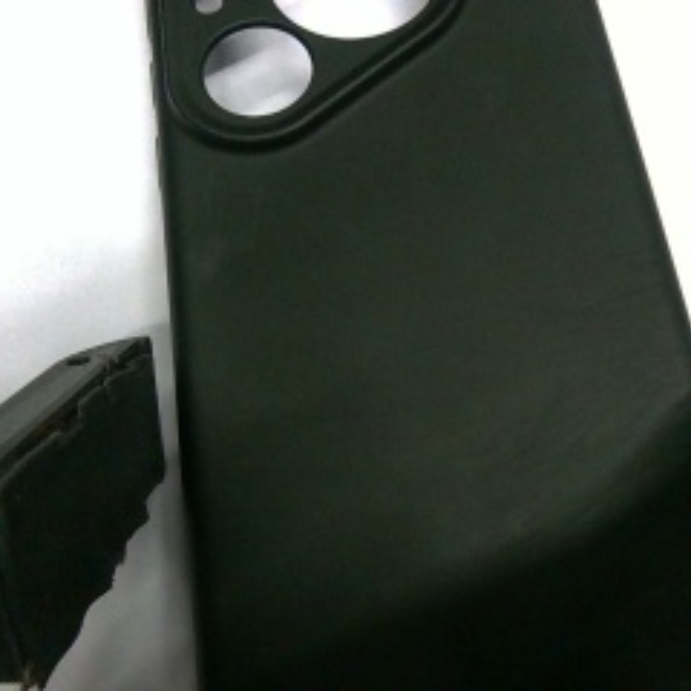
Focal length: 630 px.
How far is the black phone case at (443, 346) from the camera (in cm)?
9.1
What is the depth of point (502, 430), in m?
0.09
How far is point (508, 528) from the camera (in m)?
0.09
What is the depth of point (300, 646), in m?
0.08
